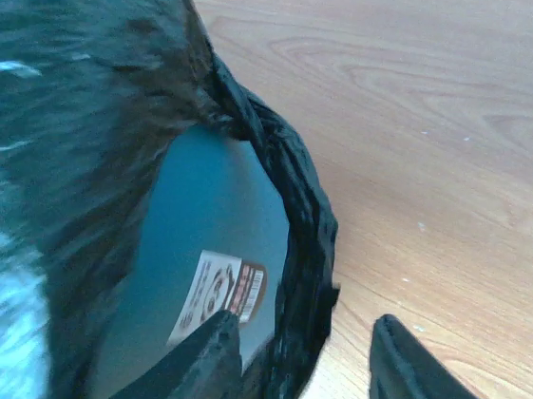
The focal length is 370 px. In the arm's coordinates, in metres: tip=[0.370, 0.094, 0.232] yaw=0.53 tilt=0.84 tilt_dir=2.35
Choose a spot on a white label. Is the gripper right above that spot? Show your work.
White label: at (221, 293)
Spot straight below the gripper: (327, 327)
Error right in the picture ≈ -0.045 m
Error up in the picture ≈ 0.012 m
Picture right, in the arm's axes = (cos(yaw), sin(yaw)) = (cos(0.53), sin(0.53)) = (0.863, 0.506)
Picture up, in the arm's axes = (-sin(yaw), cos(yaw)) = (-0.506, 0.863)
Move = error right × picture right + error up × picture up = -0.045 × (0.863, 0.506) + 0.012 × (-0.506, 0.863) = (-0.045, -0.012) m
Goal = tip + move = (0.370, 0.094) + (-0.045, -0.012) = (0.325, 0.082) m
Distance to move = √((-0.045)² + (-0.012)²) = 0.047 m
Lined up (within 0.02 m)? 0.047 ≥ 0.02, so no
